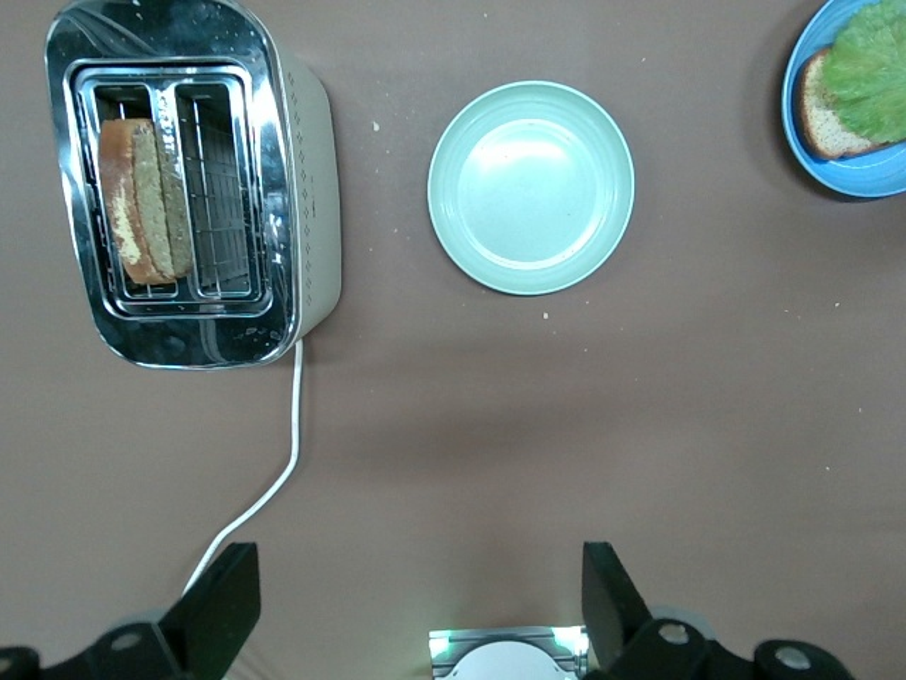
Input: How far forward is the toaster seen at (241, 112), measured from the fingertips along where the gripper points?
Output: 21.1 centimeters
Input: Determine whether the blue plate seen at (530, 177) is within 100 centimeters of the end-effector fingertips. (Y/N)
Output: Y
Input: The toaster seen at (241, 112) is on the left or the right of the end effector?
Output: Left
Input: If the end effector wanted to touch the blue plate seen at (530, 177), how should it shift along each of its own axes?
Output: 8.1 centimeters to the right / 19.4 centimeters up / 39.1 centimeters forward
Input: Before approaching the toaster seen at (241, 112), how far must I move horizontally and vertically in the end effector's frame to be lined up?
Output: 13.2 centimeters to the left / 19.7 centimeters up
